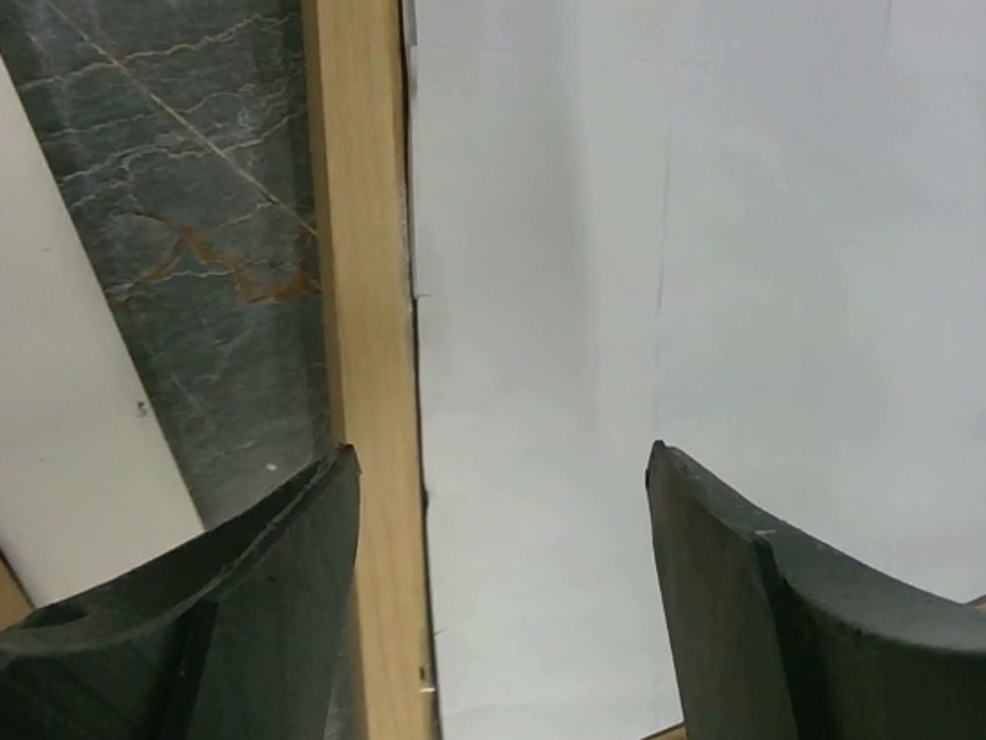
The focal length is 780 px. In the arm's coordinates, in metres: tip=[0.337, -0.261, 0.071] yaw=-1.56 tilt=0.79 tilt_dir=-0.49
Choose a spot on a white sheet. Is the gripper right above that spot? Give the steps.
White sheet: at (810, 164)
Going straight down, the gripper lands at: (416, 408)
Error right in the image ≈ 0.137 m
Error up in the image ≈ 0.063 m
Image right, in the arm's axes = (cos(yaw), sin(yaw)) = (cos(-1.56), sin(-1.56)) = (0.011, -1.000)
Image up, in the arm's axes = (-sin(yaw), cos(yaw)) = (1.000, 0.011)
Move = error right * image right + error up * image up = 0.137 * (0.011, -1.000) + 0.063 * (1.000, 0.011) = (0.065, -0.136) m
Goal = tip + move = (0.337, -0.261) + (0.065, -0.136) = (0.402, -0.397) m
Distance to move = sqrt(0.065^2 + (-0.136)^2) = 0.151 m
Lined up (within 0.02 m)? 0.151 >= 0.02, so no
